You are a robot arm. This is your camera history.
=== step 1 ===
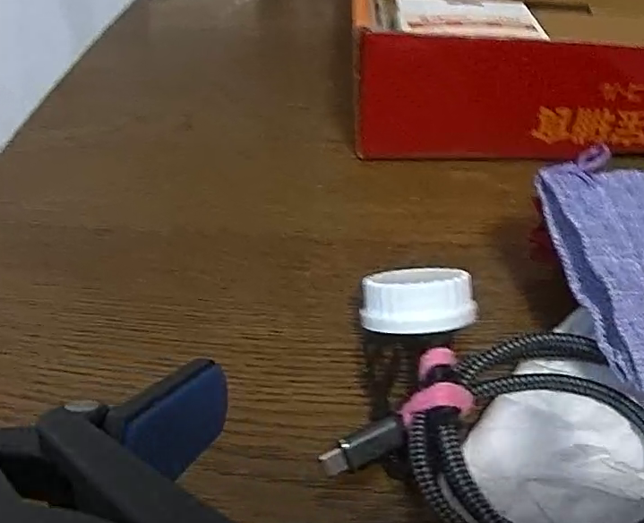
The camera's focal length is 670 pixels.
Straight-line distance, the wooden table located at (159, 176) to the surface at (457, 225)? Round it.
15 cm

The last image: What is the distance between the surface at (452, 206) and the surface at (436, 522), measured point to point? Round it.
16 cm

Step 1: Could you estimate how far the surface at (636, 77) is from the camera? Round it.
29 cm

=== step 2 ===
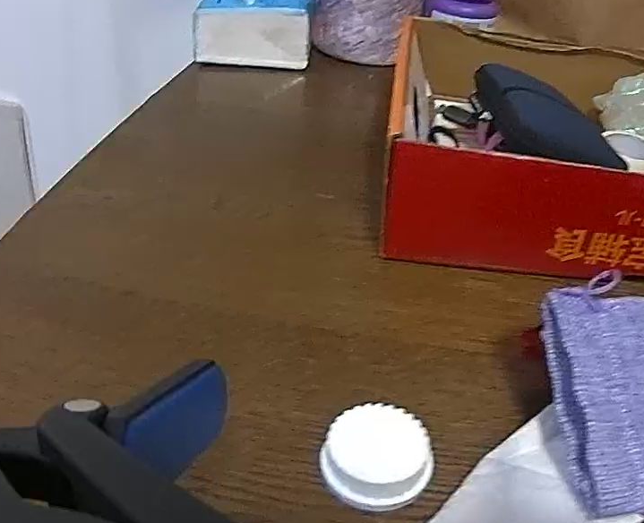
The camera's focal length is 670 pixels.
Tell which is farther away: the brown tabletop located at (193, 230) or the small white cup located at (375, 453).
the brown tabletop

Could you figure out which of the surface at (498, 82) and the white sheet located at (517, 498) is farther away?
the surface at (498, 82)

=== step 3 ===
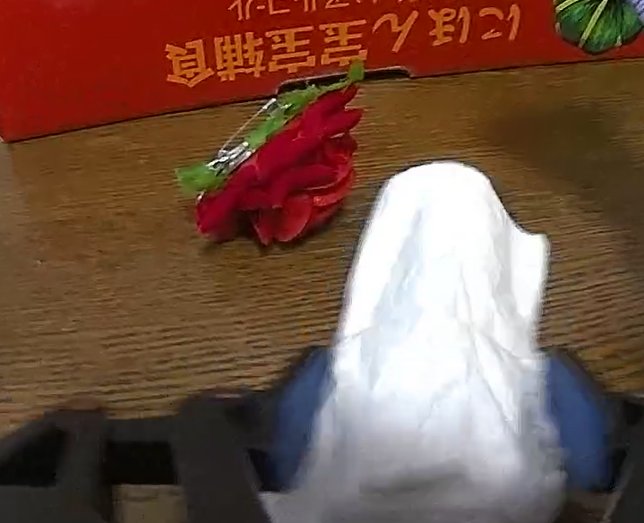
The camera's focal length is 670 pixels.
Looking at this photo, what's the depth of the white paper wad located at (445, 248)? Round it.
15 cm

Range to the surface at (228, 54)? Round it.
27 cm

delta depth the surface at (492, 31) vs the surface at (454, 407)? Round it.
15 cm

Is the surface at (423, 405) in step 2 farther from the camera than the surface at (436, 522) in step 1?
yes

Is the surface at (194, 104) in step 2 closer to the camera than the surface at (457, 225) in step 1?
no

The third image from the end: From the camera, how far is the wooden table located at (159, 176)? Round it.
33 cm

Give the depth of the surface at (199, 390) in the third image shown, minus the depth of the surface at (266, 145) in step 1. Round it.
-17 cm

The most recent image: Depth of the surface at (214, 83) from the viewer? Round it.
27 cm

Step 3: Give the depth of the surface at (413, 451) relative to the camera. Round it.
12 cm

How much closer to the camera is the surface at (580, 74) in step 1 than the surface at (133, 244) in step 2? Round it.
7 cm

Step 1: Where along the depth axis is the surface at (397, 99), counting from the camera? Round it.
30 cm

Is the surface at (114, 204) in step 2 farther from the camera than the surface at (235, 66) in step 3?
yes

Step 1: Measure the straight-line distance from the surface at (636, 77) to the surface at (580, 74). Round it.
3 cm

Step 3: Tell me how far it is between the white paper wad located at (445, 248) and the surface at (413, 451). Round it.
5 cm

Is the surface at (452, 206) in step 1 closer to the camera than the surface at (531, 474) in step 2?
no

